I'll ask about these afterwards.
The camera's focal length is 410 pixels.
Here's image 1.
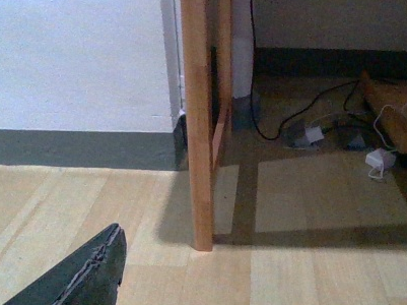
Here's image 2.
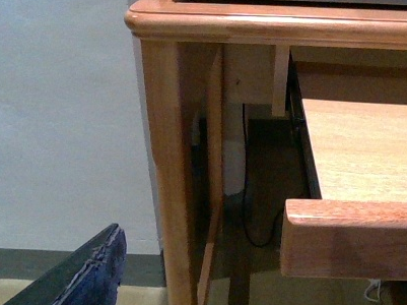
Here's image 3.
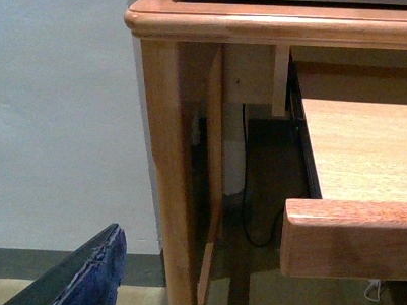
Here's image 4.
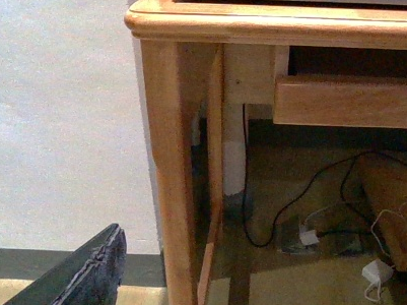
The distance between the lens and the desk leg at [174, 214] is 51.1 cm.
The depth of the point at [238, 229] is 116.8 cm.
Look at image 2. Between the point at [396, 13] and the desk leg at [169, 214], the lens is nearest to the point at [396, 13].
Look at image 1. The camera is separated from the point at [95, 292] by 8.7 cm.
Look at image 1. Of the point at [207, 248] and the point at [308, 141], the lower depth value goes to the point at [207, 248].
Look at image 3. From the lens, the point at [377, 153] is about 30.2 cm away.
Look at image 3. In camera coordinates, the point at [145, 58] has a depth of 40.3 cm.
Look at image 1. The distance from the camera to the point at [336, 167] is 103.4 cm.
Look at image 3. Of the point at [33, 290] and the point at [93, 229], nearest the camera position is the point at [33, 290].
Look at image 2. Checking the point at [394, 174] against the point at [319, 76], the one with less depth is the point at [394, 174].
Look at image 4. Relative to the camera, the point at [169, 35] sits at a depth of 37.6 cm.
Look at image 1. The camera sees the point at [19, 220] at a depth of 93.2 cm.
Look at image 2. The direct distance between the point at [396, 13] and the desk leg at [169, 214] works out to 33.7 cm.
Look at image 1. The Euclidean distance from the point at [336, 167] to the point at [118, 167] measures 62.9 cm.
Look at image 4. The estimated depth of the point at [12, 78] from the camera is 75.0 cm.
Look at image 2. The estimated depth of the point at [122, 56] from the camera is 70.3 cm.
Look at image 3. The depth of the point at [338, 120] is 35.1 cm.
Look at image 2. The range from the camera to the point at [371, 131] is 33.3 cm.
